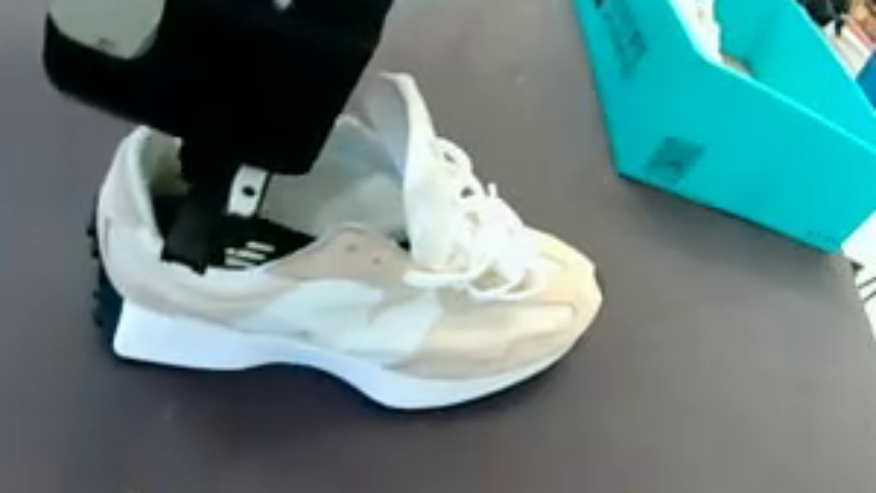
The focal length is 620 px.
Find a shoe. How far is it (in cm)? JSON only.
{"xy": [386, 275], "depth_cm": 27.7}
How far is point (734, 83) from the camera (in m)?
0.41
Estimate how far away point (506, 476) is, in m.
0.34
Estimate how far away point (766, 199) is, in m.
0.50
